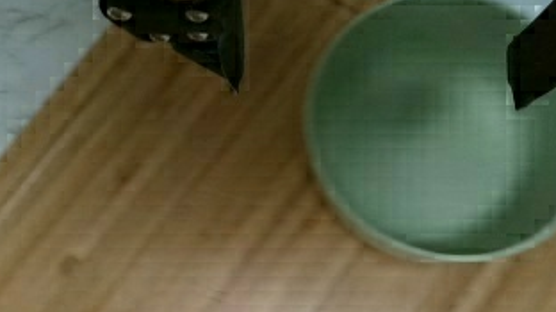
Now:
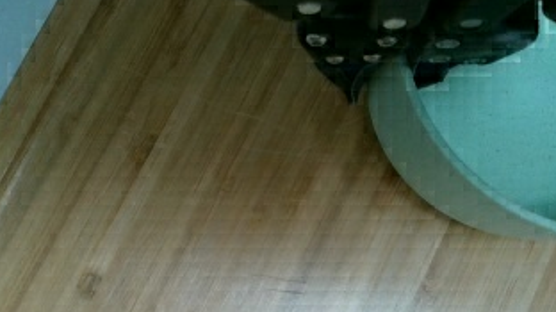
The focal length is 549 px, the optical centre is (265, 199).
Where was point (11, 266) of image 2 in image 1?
[16, 241]
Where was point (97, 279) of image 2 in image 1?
[75, 261]
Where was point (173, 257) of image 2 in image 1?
[134, 257]
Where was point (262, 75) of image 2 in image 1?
[226, 134]
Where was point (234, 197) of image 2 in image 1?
[187, 220]
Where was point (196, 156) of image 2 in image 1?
[166, 185]
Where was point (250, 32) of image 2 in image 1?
[223, 100]
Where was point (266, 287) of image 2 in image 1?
[197, 291]
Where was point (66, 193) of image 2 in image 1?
[66, 195]
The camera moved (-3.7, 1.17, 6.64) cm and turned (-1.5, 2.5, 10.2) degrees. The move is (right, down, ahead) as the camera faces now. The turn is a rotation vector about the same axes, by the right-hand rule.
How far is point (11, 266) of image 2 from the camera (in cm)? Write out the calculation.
In image 1: (16, 241)
Lens distortion: small
Without the rotation = (16, 241) rotated by (1.5, -2.5, -10.2) degrees = (-2, 274)
Disparity in x = -2 − 11 = -13 px
Pixels from centre = -2 − 265 = -267 px
Depth = (focal length × move right − pixels from centre × move ahead) ÷ disparity = (549 × (-3.7) − (-267) × 6.64) ÷ (-13) = (-2031.3 − (-1772.88)) ÷ (-13) = -258.42 ÷ (-13) = 19.9 cm
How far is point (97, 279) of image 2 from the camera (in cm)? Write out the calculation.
In image 1: (75, 261)
Lens distortion: small
Without the rotation = (75, 261) rotated by (1.5, -2.5, -10.2) degrees = (62, 283)
Disparity in x = 62 − 97 = -35 px
Pixels from centre = 62 − 265 = -203 px
Depth = (focal length × move right − pixels from centre × move ahead) ÷ disparity = (549 × (-3.7) − (-203) × 6.64) ÷ (-35) = (-2031.3 − (-1347.92)) ÷ (-35) = -683.38 ÷ (-35) = 19.5 cm
